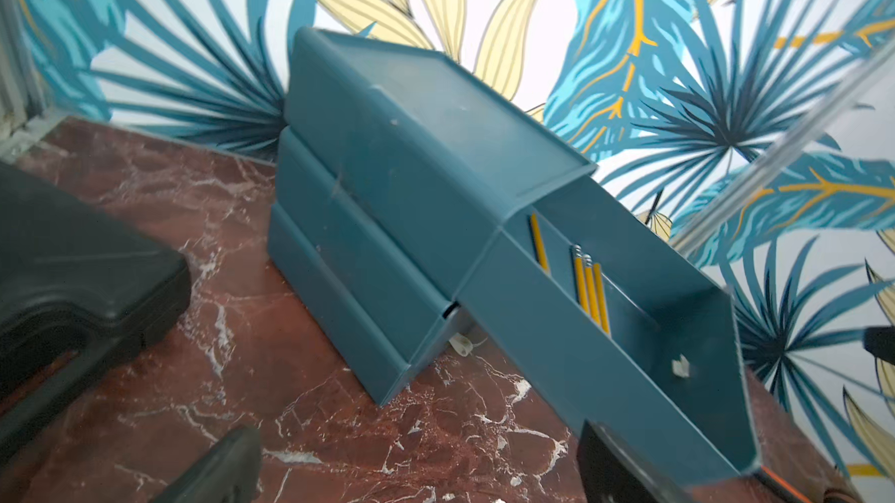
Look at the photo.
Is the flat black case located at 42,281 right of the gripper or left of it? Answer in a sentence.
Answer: I'm going with left.
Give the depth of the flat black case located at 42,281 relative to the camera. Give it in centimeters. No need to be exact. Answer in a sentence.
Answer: The camera is 22 centimeters from the flat black case located at 42,281.
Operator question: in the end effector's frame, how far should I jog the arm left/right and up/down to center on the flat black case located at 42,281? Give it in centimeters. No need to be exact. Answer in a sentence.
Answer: In the gripper frame, pointing the fingers straight at the flat black case located at 42,281 calls for a shift of 24 centimeters left and 3 centimeters down.
